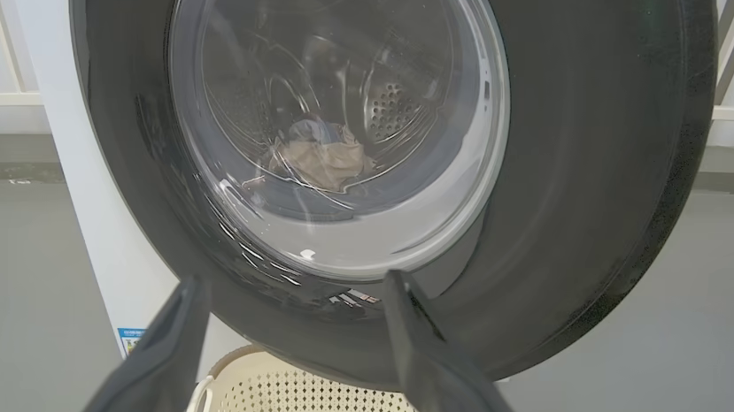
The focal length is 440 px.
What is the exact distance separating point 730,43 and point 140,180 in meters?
1.444

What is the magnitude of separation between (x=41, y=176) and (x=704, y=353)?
1493 mm

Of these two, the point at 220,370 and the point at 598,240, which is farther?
the point at 220,370

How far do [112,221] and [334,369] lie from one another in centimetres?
29.4

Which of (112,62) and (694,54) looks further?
(112,62)

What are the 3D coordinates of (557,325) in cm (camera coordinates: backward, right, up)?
(-28.5, 11.7, -7.5)

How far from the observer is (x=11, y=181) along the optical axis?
1.071 metres

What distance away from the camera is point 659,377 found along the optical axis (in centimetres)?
71.3

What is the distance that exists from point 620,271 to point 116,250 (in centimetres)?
48.4

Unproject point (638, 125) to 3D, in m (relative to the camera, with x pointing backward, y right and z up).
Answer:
(-0.220, 0.128, 0.038)

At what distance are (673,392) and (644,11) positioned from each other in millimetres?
697

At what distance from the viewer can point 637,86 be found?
0.703 feet

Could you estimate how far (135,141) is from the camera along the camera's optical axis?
14.94 inches

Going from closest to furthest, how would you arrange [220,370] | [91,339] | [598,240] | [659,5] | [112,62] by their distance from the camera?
[659,5] → [598,240] → [112,62] → [220,370] → [91,339]

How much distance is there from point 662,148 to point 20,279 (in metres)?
0.999

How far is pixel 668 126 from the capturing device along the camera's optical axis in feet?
0.699

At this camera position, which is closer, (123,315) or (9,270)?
(123,315)

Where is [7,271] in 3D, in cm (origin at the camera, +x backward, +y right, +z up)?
(-77.2, -72.6, -13.5)

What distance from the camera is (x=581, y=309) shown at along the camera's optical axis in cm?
27.2

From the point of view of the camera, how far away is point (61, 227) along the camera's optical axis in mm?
916

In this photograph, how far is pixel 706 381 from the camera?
71.5 cm

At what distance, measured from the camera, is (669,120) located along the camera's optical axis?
8.36 inches

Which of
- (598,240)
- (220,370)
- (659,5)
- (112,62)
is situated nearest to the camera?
(659,5)
